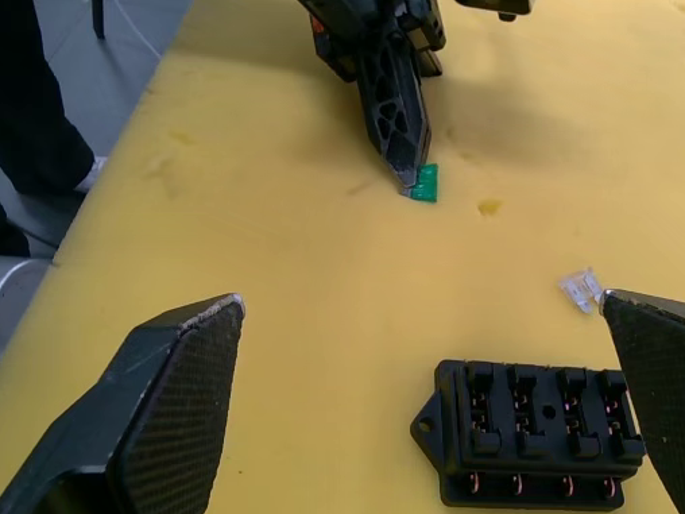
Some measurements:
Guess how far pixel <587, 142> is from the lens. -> 30.0cm
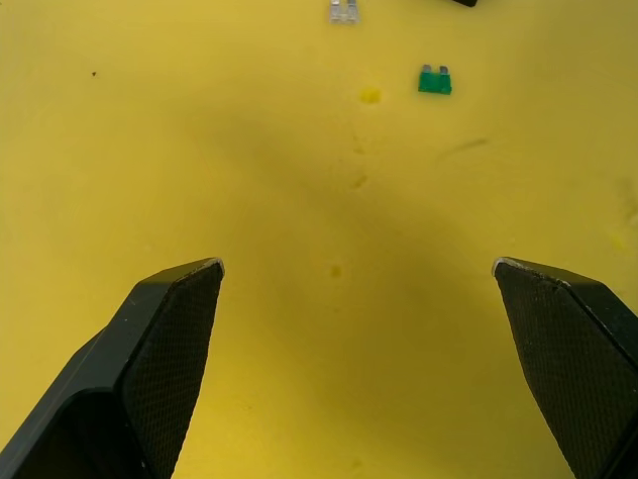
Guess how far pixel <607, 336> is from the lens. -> 6.4cm
